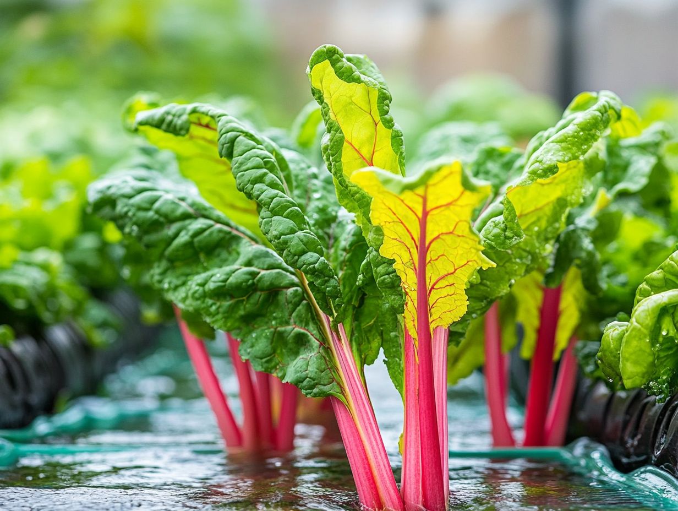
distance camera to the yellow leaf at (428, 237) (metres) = 0.722
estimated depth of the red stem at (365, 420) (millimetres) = 771
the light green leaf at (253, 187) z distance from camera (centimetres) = 76.2
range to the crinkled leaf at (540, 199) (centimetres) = 80.6
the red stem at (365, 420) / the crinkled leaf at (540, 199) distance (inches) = 7.5
